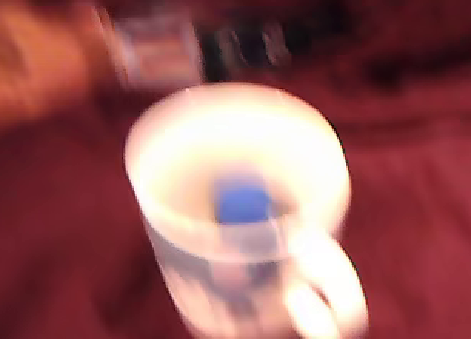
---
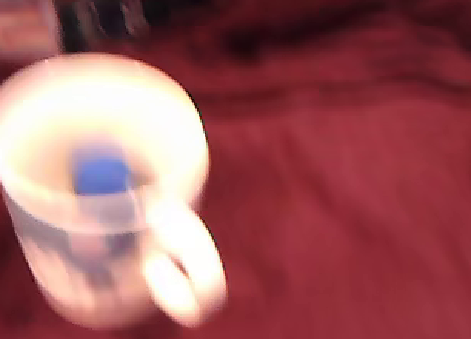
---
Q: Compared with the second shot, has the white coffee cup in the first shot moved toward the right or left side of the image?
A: right
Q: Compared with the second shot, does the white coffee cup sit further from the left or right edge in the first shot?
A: left
